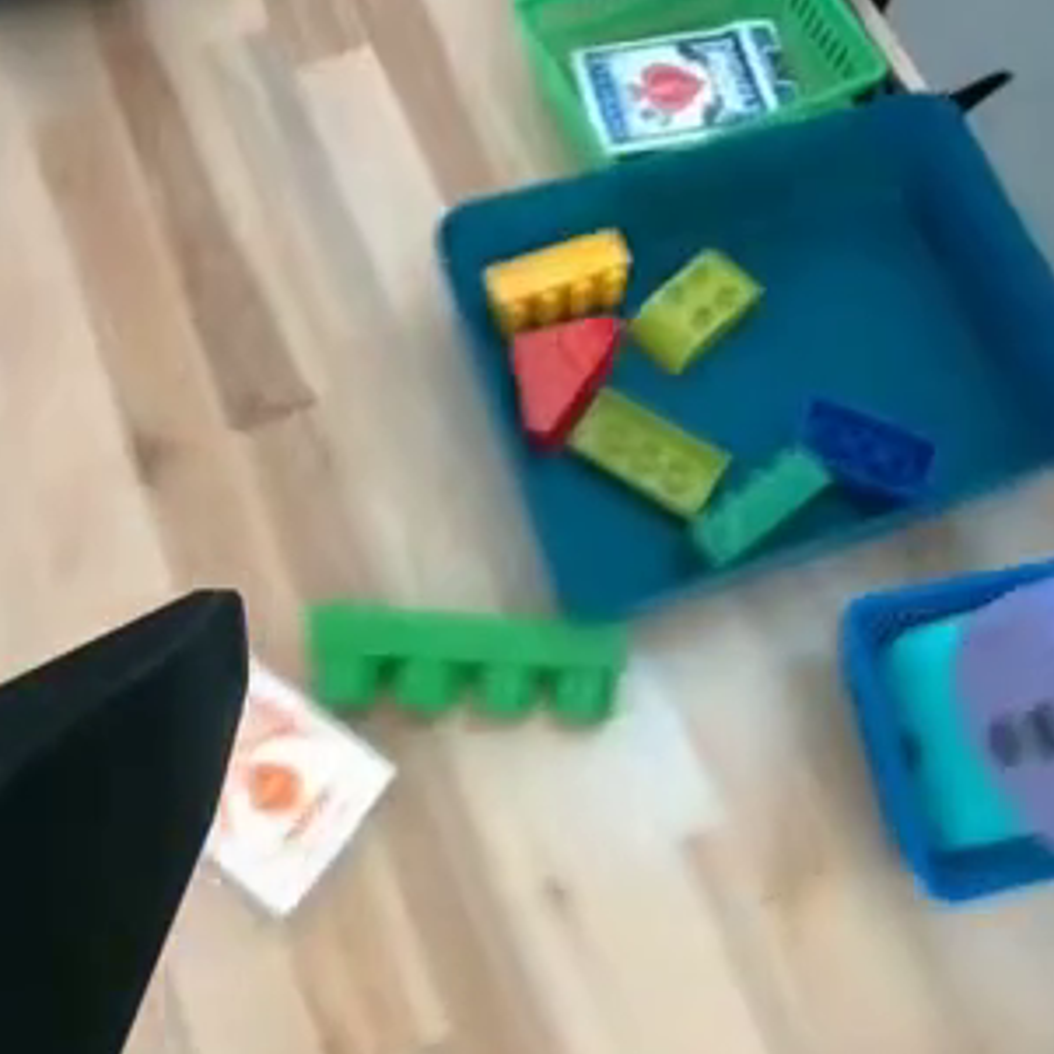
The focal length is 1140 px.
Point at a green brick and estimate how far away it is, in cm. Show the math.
Pixel: (463, 663)
Edges: (310, 655), (621, 674)
Span in the image = √((621 - 310)² + (674 - 655)²) = 312 px
Physical span ≈ 12.3 cm
Depth = focal length × physical span / span in the image = 1140 × 12.3 / 312 = 44.9 cm
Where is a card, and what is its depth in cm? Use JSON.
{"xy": [288, 789], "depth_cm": 43.1}
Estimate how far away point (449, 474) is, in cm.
50.6
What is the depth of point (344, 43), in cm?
59.2
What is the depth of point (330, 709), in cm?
46.2
